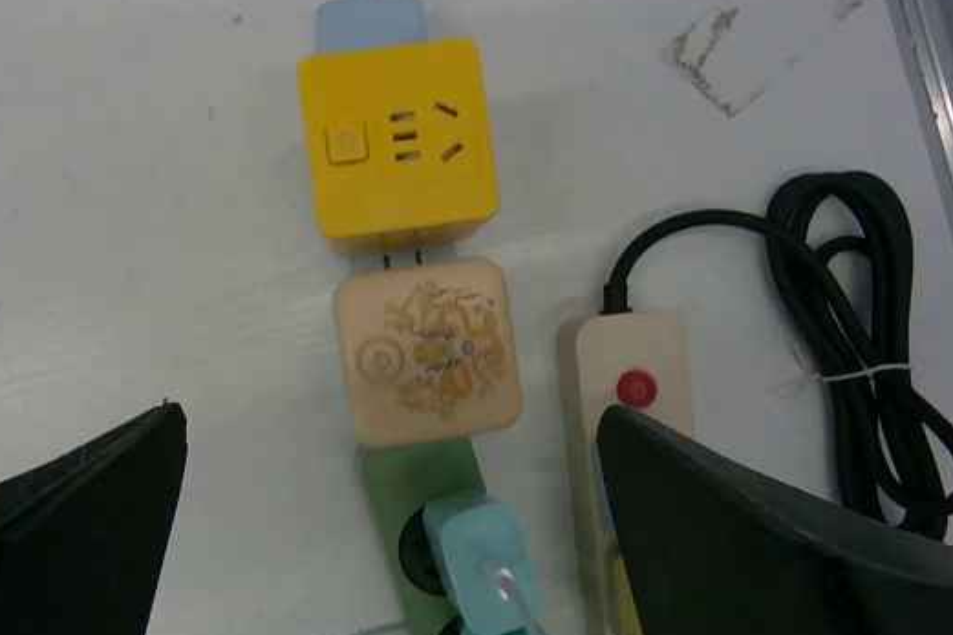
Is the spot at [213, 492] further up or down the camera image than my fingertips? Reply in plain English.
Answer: The spot at [213, 492] is further down in the camera image.
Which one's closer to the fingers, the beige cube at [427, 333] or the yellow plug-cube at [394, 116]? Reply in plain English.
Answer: The answer is the beige cube.
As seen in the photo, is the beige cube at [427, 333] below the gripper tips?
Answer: No.
